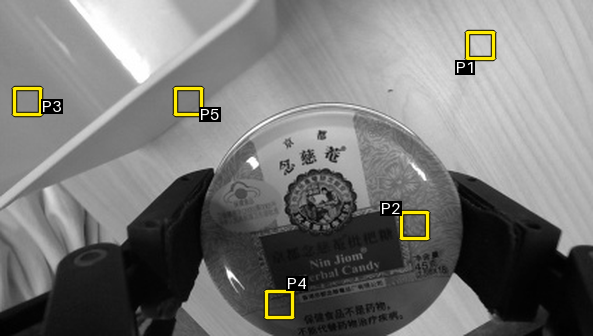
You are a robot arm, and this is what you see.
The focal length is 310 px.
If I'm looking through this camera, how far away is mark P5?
175 mm

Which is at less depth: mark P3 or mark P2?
mark P2

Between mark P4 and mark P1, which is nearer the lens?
mark P4

